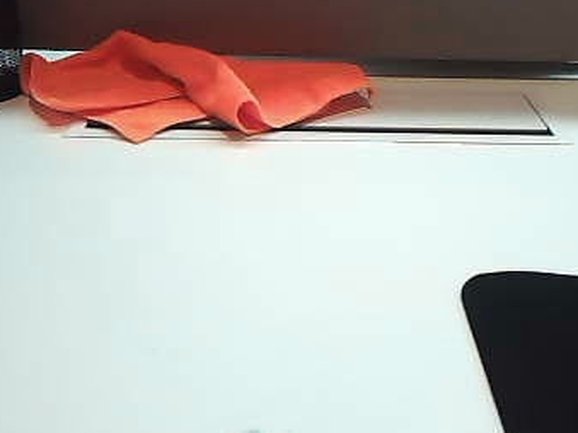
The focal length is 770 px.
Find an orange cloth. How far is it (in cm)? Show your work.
Location: (195, 82)
Opposite edges: (21, 71), (331, 116)
Size in the image = √((331 - 21)² + (116 - 71)²) = 313 px
Real size ≈ 26.4 cm
Depth = focal length · real size / size in the image = 770 · 26.4 / 313 = 64.9 cm
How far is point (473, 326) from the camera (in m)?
0.39
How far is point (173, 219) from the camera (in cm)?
48.4
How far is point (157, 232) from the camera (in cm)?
46.8
